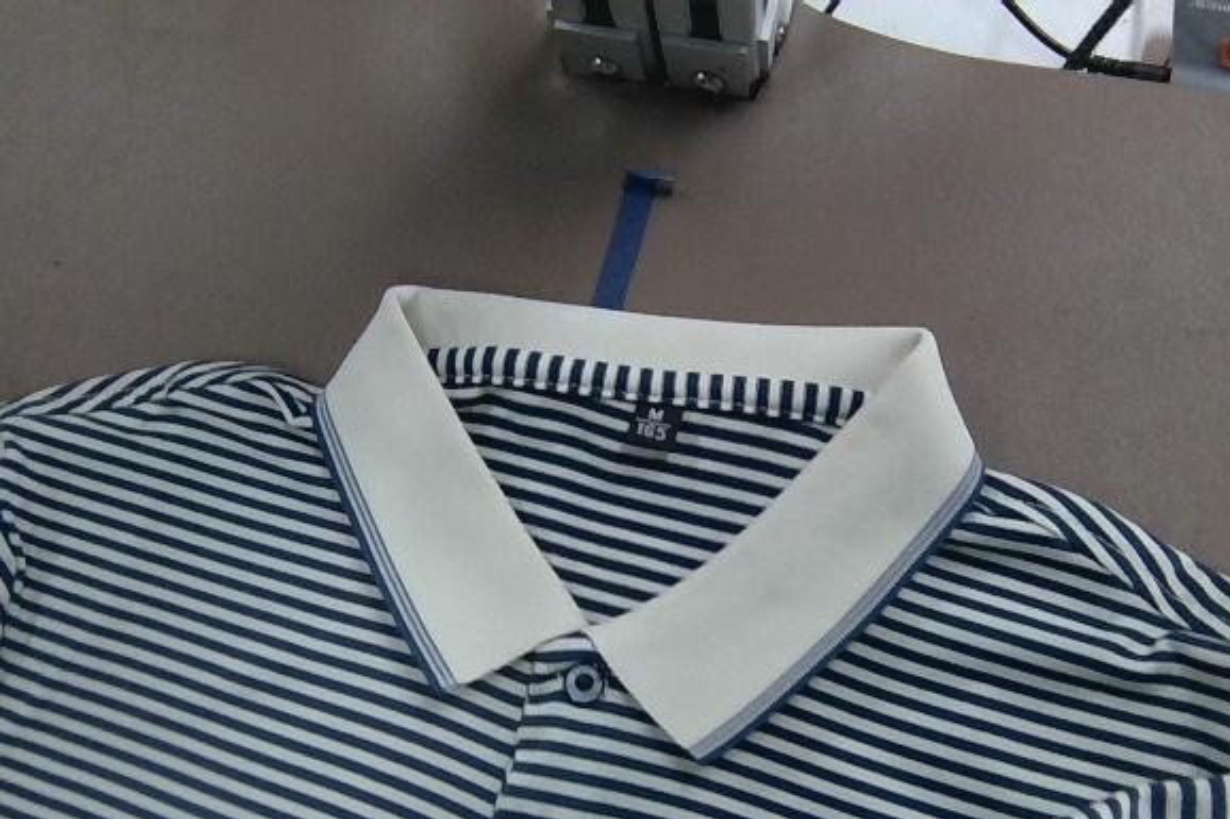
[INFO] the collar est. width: 109 mm
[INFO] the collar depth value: 264 mm
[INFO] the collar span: 161 mm
